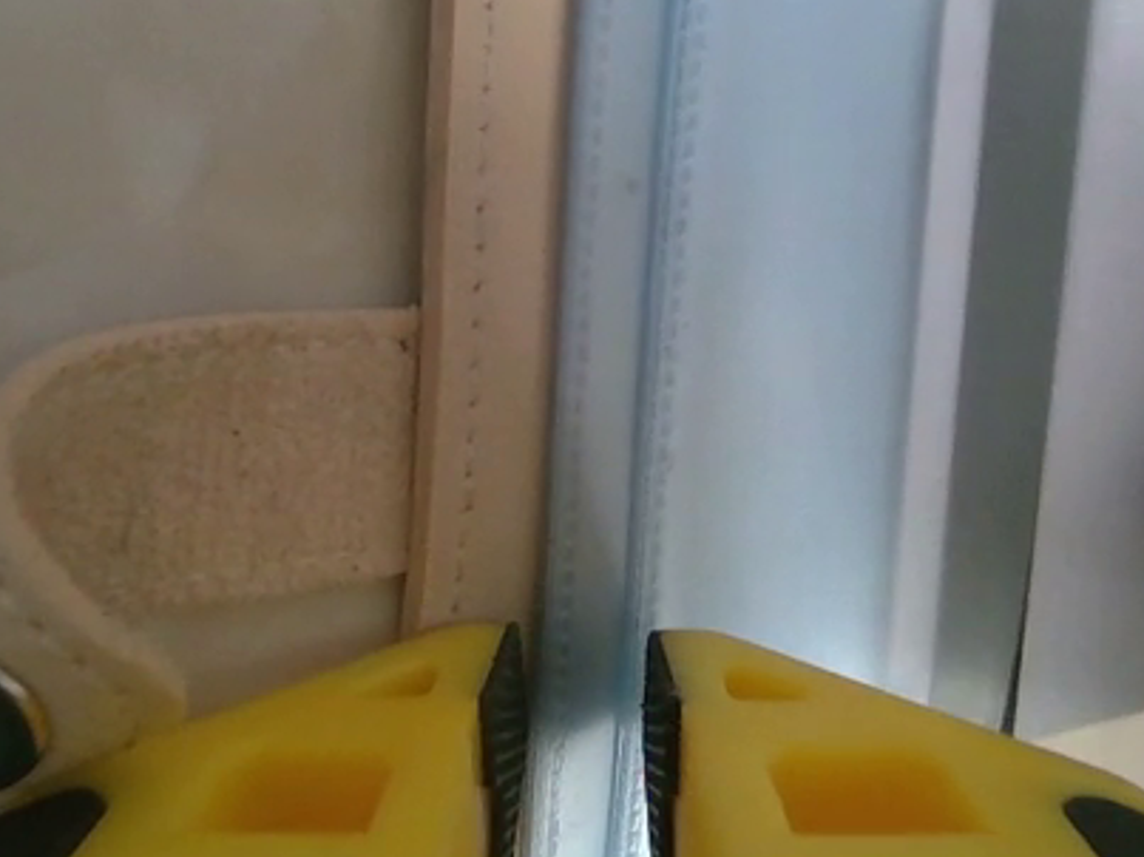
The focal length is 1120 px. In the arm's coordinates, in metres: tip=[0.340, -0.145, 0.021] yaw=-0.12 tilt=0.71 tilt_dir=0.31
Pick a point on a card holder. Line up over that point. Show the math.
Card holder: at (503, 151)
Spot straight below the gripper: (573, 675)
Gap right in the picture ≈ -0.004 m
Gap up in the picture ≈ 0.044 m
Picture right, in the arm's axes = (cos(yaw), sin(yaw)) = (cos(-0.12), sin(-0.12)) = (0.993, -0.120)
Picture up, in the arm's axes = (-sin(yaw), cos(yaw)) = (0.120, 0.993)
Move = gap right × picture right + gap up × picture up = -0.004 × (0.993, -0.120) + 0.044 × (0.120, 0.993) = (0.001, 0.044) m
Target = tip + move = (0.340, -0.145) + (0.001, 0.044) = (0.341, -0.101) m
Length of the move = √(0.001² + 0.044²) = 0.044 m
Lined up before moving (within 0.02 m)? 0.044 ≥ 0.02, so no
